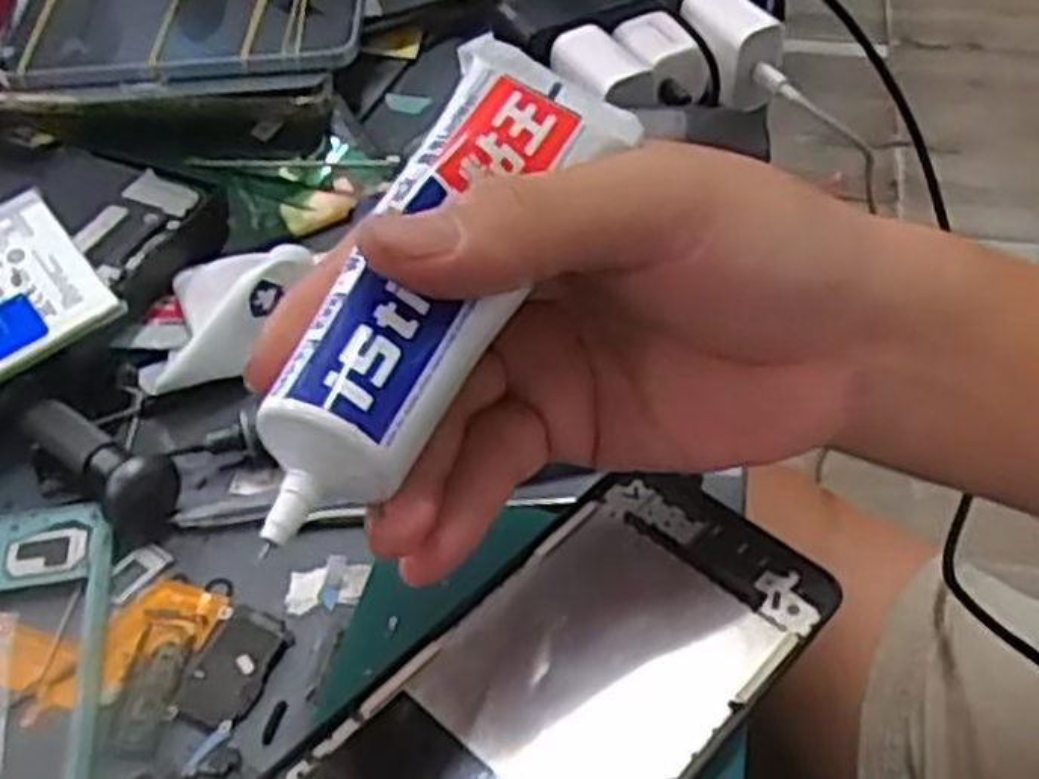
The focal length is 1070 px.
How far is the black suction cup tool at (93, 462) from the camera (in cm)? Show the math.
Opposite edges: (42, 400), (162, 531)
Physical size across the line of sight ≈ 5.6 cm
Size in the image = √((162 - 42)² + (531 - 400)²) = 178 px
Depth = focal length · physical size / size in the image = 1070 · 5.6 / 178 = 33.7 cm
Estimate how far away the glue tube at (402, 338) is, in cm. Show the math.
Opposite edges: (550, 68), (280, 546)
Physical size across the line of sight ≈ 11.4 cm
Size in the image = √((550 - 280)² + (546 - 68)²) = 549 px
Depth = focal length · physical size / size in the image = 1070 · 11.4 / 549 = 22.2 cm
